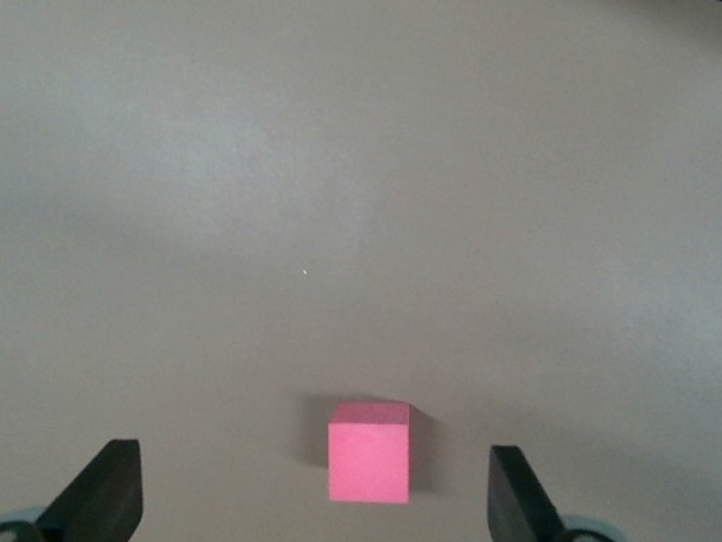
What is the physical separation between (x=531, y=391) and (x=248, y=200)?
0.937 feet

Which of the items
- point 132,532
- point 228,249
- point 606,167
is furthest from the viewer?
point 228,249

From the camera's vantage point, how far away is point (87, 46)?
516mm

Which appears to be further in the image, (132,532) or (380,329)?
(380,329)

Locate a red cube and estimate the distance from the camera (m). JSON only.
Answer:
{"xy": [368, 454], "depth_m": 0.443}

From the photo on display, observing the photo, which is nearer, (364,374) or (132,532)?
(132,532)

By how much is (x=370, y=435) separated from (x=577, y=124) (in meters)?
0.295

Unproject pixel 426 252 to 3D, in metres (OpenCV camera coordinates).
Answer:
(0.054, -0.015, 0.492)

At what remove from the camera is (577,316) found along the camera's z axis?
0.481 m

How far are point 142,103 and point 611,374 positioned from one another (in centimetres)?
45.8

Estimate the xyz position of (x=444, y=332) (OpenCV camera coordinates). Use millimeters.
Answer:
(69, 50, 493)

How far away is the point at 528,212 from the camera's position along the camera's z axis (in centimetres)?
48.1

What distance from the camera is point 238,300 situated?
1.675 feet

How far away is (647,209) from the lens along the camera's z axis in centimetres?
47.1

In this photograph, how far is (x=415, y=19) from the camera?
0.484 m

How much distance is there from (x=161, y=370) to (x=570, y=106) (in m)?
0.412

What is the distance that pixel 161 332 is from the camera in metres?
0.520

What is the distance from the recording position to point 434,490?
499mm
